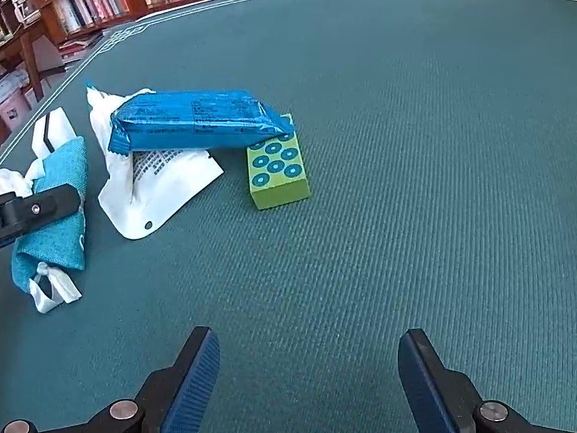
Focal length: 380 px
Q: Edge to edge, how wide is the green block @ (x=275, y=167)?
A: 1.1in
Q: How much distance separates the camera from the blue wrapper @ (x=192, y=119)?
A: 7.6in
